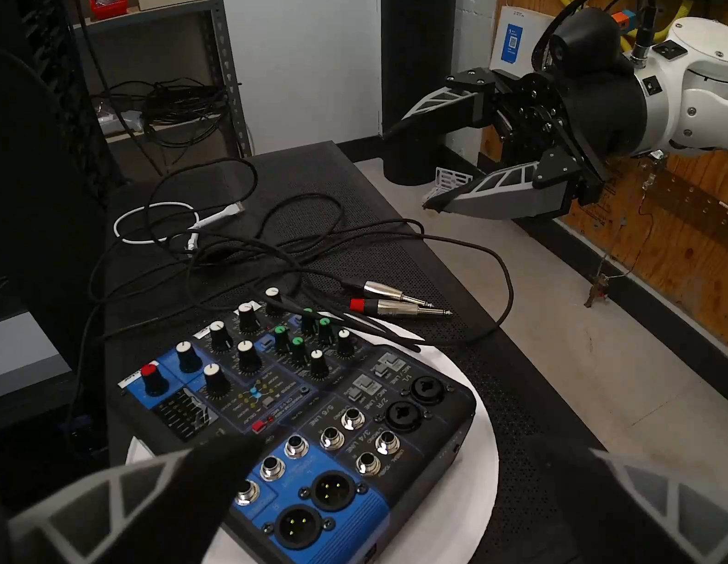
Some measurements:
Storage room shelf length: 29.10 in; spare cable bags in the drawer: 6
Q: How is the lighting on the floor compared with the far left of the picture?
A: The floor is brighter; the far left is dark.
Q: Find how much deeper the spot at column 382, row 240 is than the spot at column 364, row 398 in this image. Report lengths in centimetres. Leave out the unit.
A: 23.7
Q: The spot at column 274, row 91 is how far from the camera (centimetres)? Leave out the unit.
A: 176.1
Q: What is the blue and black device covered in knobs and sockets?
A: An audio mixer
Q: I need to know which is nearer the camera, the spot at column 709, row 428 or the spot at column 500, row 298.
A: spot at column 709, row 428
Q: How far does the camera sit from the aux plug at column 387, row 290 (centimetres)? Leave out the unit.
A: 41.4
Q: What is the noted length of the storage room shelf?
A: 29.10 in
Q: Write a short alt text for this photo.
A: A robot gripper hangs near a black table holding an audio mixer and tangled cables.
